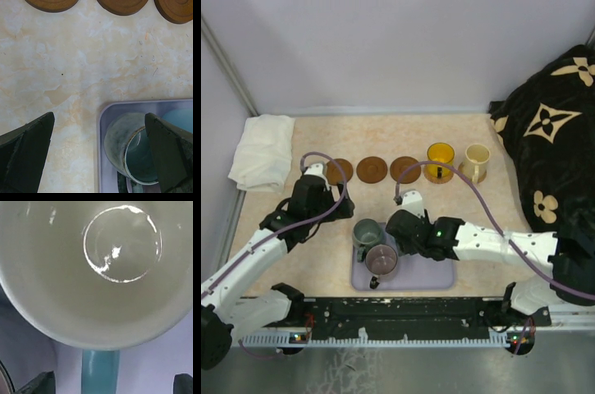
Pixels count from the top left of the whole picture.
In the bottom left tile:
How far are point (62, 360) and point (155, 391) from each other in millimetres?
65

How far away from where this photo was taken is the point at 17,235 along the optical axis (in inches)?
5.67

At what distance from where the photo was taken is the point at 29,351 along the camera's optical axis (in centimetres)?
19.5

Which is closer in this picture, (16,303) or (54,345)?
(16,303)

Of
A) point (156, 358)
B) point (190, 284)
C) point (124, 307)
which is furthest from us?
point (156, 358)

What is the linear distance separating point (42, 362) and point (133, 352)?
0.200 ft

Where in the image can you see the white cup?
(106, 224)

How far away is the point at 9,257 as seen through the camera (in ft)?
0.459

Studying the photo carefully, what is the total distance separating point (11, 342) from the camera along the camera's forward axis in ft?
0.588

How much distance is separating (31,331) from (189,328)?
0.098 m

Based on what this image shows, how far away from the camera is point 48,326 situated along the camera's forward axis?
0.137m

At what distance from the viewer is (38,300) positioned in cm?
14.5

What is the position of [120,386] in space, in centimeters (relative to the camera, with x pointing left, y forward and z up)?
(-1.6, 24.1, -5.9)

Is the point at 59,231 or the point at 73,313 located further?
the point at 59,231

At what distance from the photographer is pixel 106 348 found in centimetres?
13.6

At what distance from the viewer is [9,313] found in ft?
0.697

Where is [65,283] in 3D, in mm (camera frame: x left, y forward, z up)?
(13, 164, 6)

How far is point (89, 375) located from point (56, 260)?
5.5 centimetres
